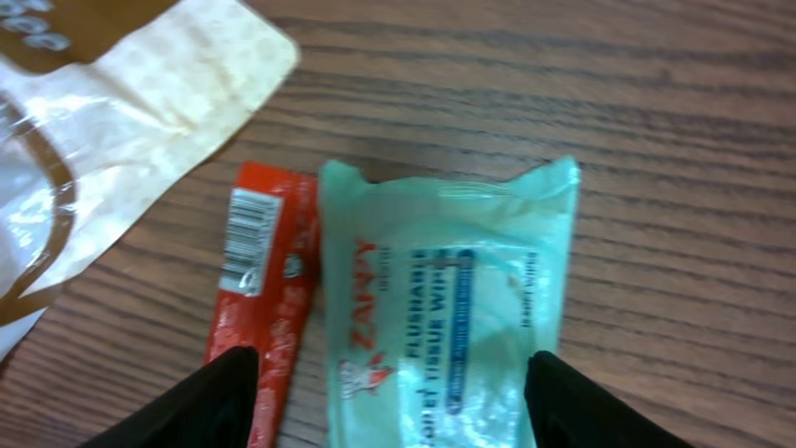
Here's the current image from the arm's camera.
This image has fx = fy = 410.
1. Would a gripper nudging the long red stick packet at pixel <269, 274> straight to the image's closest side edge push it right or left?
left
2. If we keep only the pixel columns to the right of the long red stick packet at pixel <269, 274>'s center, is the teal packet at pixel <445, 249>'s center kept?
yes
